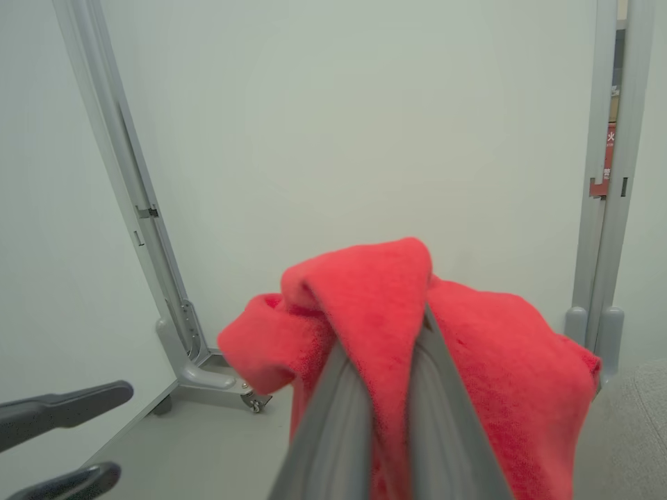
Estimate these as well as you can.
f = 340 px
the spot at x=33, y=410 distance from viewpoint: 159mm.
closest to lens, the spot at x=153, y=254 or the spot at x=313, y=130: The spot at x=313, y=130.
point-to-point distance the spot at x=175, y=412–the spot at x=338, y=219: 664mm.
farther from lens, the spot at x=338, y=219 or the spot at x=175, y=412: The spot at x=175, y=412.
